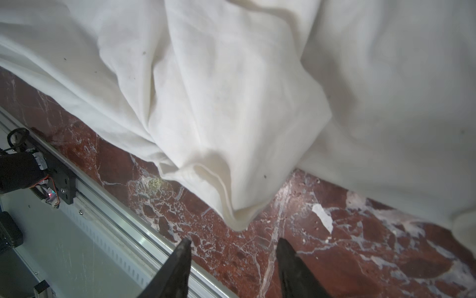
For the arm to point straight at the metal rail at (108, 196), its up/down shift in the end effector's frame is 0.105 m down.
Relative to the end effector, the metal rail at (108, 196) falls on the left.
